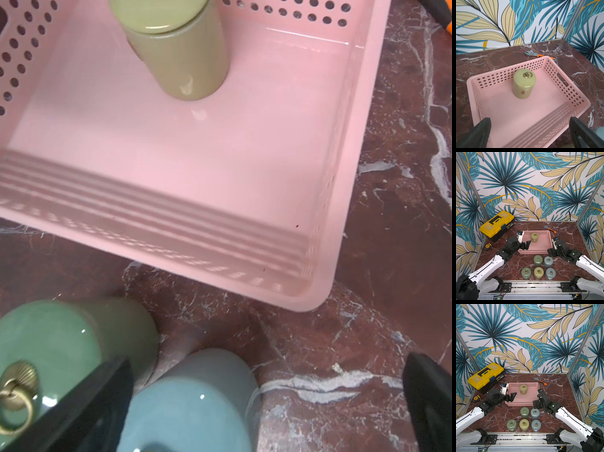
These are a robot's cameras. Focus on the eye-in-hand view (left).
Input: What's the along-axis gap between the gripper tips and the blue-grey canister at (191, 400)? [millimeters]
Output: Estimated 30 millimeters.
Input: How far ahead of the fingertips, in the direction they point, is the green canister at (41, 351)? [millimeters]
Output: 45 millimeters or so.
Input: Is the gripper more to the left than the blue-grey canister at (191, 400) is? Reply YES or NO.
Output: NO
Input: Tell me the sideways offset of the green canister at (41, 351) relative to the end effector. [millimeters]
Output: Roughly 125 millimeters left for the green canister at (41, 351).
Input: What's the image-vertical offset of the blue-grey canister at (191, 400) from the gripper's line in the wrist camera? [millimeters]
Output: Estimate: 66 millimeters down.
